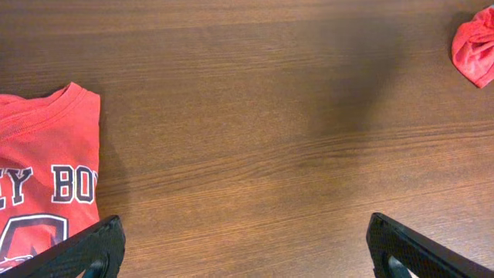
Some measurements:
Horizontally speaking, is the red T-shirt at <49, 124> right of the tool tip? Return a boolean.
false
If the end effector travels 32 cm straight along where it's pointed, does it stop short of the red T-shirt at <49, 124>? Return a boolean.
false
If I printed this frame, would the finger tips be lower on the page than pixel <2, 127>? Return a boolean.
true
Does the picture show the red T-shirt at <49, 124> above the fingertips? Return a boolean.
true
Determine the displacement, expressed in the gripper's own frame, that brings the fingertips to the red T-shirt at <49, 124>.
left 23.8 cm; down 4.2 cm; forward 20.3 cm
